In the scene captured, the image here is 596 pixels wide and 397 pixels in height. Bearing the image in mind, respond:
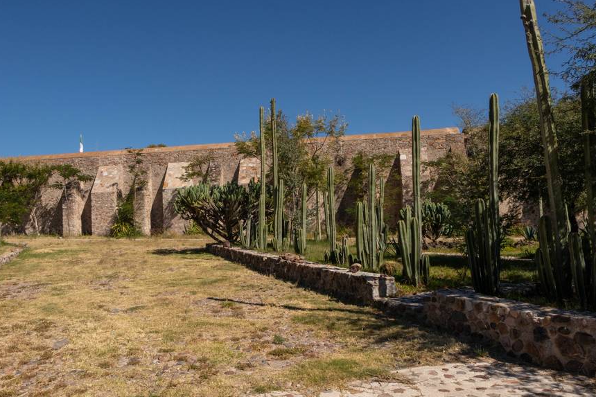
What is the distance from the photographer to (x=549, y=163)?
4.72 m

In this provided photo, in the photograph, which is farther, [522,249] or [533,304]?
[522,249]

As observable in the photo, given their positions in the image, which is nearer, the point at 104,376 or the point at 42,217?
the point at 104,376

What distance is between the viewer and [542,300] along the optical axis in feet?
14.9

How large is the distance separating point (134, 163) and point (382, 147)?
13.2m

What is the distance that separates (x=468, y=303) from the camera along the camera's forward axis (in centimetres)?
449

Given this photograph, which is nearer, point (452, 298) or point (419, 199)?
point (452, 298)

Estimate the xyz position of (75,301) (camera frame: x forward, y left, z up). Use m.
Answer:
(6.67, 3.33, -1.54)

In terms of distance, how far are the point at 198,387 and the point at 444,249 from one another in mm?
11746

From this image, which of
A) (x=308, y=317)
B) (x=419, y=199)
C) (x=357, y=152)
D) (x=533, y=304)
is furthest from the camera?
(x=357, y=152)

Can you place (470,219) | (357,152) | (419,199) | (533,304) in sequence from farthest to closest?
(357,152) > (470,219) > (419,199) > (533,304)

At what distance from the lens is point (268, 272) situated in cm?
953

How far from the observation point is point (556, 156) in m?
4.74

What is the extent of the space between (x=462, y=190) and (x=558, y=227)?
11635 mm

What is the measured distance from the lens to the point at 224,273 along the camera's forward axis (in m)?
9.69

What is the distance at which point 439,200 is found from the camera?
64.8ft

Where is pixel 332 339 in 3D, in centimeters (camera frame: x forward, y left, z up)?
(444, -34, -138)

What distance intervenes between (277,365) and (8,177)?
25322 millimetres

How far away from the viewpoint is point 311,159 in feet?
68.2

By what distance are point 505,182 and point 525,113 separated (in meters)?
2.12

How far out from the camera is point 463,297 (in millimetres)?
4572

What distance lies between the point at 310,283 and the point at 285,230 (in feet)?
12.5

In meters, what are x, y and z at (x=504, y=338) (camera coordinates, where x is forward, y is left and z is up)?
(4.05, -1.82, -1.23)
